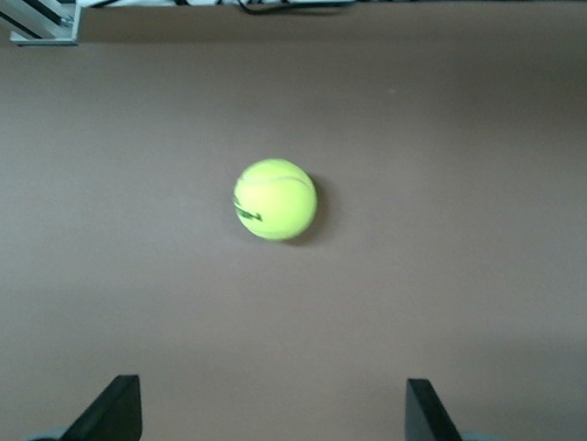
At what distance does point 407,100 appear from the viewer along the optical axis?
395 millimetres

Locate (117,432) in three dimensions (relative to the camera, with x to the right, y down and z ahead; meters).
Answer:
(-0.052, 0.062, 0.133)

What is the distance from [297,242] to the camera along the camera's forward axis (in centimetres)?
40.4

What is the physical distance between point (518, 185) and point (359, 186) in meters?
0.131

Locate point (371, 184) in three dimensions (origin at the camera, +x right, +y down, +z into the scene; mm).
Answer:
(68, -32, 395)

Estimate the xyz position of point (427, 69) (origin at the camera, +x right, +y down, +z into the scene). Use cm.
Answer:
(11.8, -13.3, 39.4)

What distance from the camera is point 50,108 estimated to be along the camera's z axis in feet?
1.581

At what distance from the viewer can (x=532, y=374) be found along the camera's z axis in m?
0.347

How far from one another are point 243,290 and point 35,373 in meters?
0.230

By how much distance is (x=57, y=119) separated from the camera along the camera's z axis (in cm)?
47.8

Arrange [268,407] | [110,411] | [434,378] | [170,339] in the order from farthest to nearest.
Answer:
1. [170,339]
2. [268,407]
3. [434,378]
4. [110,411]

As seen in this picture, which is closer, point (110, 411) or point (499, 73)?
point (110, 411)

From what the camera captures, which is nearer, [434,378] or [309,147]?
[434,378]

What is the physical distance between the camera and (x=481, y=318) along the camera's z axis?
1.183 ft

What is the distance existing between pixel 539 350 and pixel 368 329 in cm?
13.5

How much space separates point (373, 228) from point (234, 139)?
0.155 metres

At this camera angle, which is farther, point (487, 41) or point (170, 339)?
point (170, 339)

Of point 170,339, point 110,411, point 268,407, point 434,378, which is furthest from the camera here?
point 170,339

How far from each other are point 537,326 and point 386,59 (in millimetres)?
260

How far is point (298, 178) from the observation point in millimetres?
364

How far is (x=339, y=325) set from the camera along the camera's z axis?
0.387 m

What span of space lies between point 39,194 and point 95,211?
0.229 ft

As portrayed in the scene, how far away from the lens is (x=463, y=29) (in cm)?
39.0
